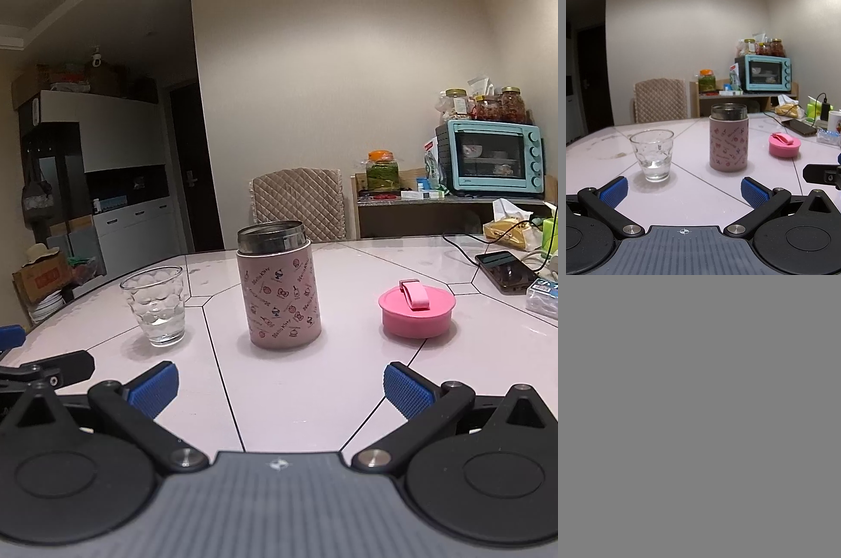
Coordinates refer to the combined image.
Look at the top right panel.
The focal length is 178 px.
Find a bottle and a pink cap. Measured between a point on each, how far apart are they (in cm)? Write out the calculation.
Bottle: pixel (728, 138), depth: about 33.6 cm
Pink cap: pixel (784, 145), depth: about 37.6 cm
Offset in the image plane: about 15.5 cm
Depth offset = 37.6 - 33.6 = 4.0 cm
Straight-line distance = sqrt(offset in the image plane^2 + depth offset^2) = sqrt(15.5^2 + 4.0^2) = 16.0 cm
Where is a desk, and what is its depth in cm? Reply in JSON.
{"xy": [572, 154], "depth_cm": 49.5}
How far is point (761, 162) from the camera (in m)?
0.379
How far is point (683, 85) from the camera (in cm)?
140.2
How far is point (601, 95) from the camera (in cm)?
283.6
